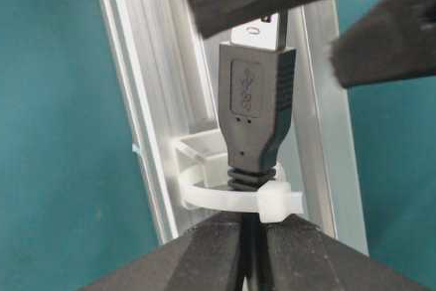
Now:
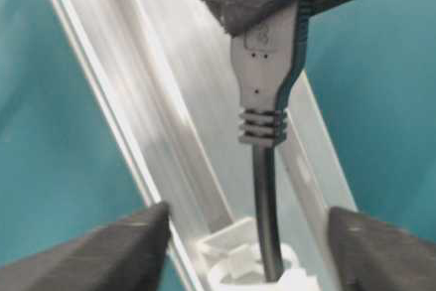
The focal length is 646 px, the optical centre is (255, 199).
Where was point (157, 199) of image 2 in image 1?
[144, 84]
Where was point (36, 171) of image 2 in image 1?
[10, 27]
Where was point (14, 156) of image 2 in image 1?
out of view
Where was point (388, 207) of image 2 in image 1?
[384, 157]
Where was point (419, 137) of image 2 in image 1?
[432, 90]
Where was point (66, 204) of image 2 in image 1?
[38, 72]
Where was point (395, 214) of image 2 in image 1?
[389, 166]
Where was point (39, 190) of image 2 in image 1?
[10, 49]
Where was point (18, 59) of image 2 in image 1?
out of view
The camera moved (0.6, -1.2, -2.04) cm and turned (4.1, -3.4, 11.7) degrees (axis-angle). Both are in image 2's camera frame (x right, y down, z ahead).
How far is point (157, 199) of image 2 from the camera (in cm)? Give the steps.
Same point in image 1: (144, 84)
Lens distortion: small
With the camera's turn undone = (144, 84) rotated by (-4.1, 3.4, -11.7) degrees = (168, 152)
Parallax in y = 152 − 199 = -47 px
Pixels from centre = 152 − 199 = -47 px
Depth = (focal length × move down − pixels from centre × move ahead) / parallax = (646 × (-1.2) − (-47) × (-2.04)) / (-47) = (-775.2 − 95.88) / (-47) = -871.08 / (-47) = 18.5 cm
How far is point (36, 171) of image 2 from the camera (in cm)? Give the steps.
Same point in image 1: (10, 27)
Lens distortion: small
With the camera's turn undone = (10, 27) rotated by (-4.1, 3.4, -11.7) degrees = (32, 126)
Parallax in y = 126 − 171 = -45 px
Pixels from centre = 126 − 199 = -73 px
Depth = (focal length × move down − pixels from centre × move ahead) / parallax = (646 × (-1.2) − (-73) × (-2.04)) / (-45) = (-775.2 − 148.92) / (-45) = -924.12 / (-45) = 20.5 cm
